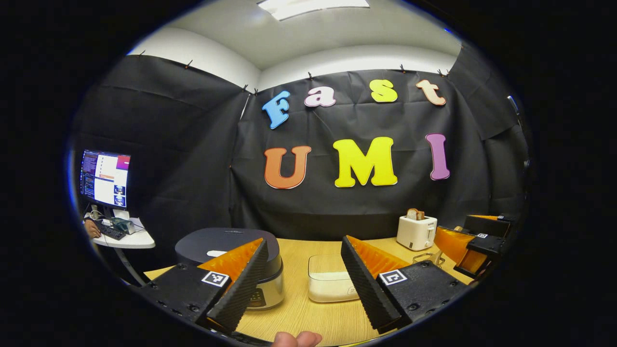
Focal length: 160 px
far object the surface at <294, 90> vs the surface at <322, 156>: the surface at <294, 90>
far object the surface at <432, 160> vs the surface at <224, 220>: the surface at <224, 220>
far object the surface at <280, 68> vs the surface at <328, 73>: the surface at <280, 68>
the surface at <264, 174> depth: 945 millimeters
